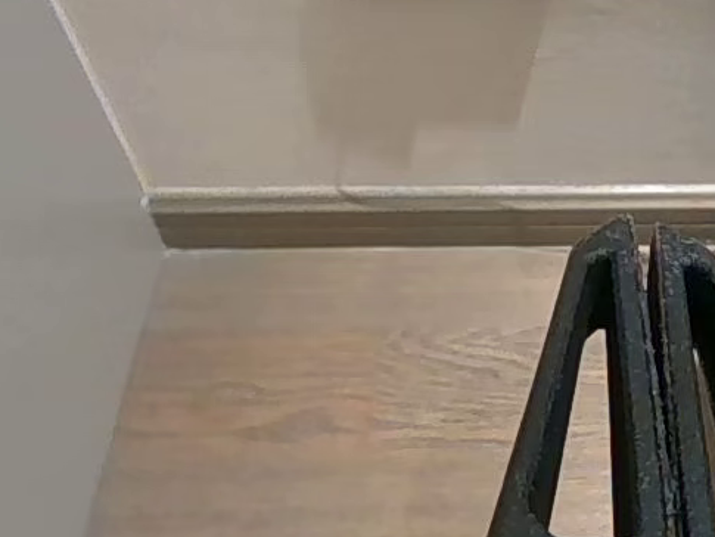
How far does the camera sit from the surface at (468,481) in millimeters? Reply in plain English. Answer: From where the picture was taken, the surface at (468,481) is about 773 mm away.
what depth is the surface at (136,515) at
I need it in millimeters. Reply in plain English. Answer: From the viewpoint of this photo, the surface at (136,515) is 805 mm away.
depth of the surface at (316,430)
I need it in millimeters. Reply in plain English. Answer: Measured from the camera, the surface at (316,430) is 826 mm away.
